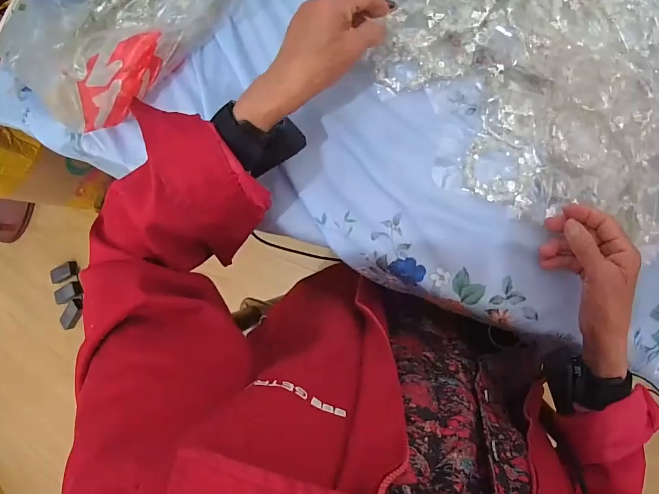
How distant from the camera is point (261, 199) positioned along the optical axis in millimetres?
299

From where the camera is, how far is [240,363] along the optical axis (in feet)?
0.726

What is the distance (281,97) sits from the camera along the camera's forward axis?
0.891ft

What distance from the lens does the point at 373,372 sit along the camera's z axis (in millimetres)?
241

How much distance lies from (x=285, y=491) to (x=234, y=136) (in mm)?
235

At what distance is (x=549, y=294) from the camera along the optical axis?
0.332 meters

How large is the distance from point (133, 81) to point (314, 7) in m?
0.221

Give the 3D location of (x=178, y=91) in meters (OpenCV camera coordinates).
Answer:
(-0.179, -0.185, 0.399)

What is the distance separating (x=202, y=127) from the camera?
0.266 meters

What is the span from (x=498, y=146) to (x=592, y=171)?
3.86 inches

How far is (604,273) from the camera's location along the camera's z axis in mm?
247

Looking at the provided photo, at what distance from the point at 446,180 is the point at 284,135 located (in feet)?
0.516

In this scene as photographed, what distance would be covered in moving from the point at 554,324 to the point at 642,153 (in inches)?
7.82

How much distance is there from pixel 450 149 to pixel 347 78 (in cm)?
12.5

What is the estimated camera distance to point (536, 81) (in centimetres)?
31.5

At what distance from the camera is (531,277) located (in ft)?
1.103

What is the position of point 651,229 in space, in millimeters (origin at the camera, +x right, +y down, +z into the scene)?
(330, -26, 291)

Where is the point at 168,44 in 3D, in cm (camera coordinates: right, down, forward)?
(-18.2, -22.7, 35.4)
